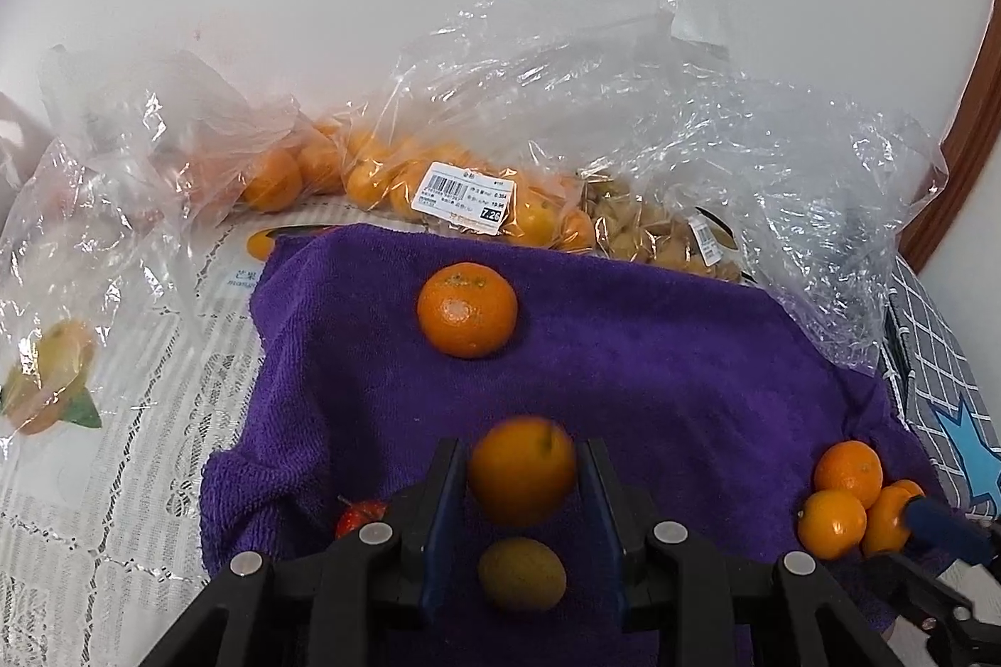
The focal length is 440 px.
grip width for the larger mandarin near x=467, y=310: 4.2 cm
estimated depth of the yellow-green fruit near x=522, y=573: 10.8 cm
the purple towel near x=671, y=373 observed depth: 22.0 cm
